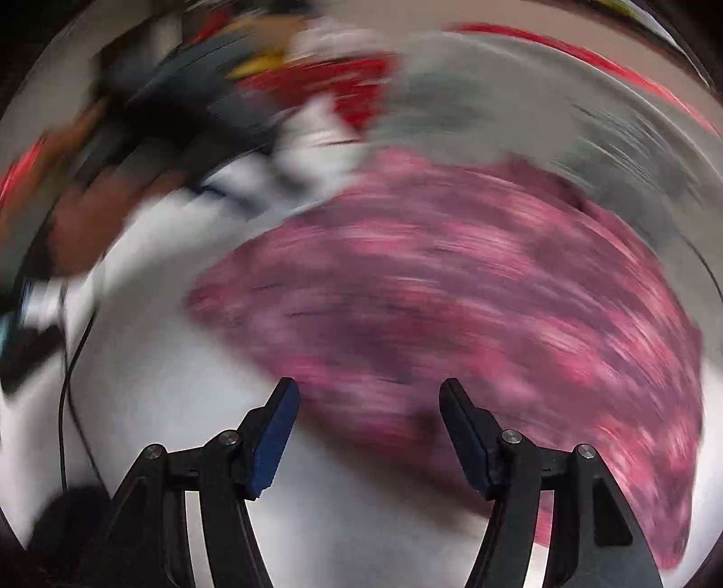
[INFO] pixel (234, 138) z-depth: 103 millimetres
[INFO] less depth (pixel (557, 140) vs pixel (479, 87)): Pixel (557, 140)
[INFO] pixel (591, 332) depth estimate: 142 millimetres
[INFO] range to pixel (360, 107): 408 millimetres
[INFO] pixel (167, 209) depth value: 307 millimetres
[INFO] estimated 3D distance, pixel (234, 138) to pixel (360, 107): 417 millimetres
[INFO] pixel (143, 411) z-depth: 156 millimetres
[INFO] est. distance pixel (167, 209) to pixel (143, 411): 290 millimetres
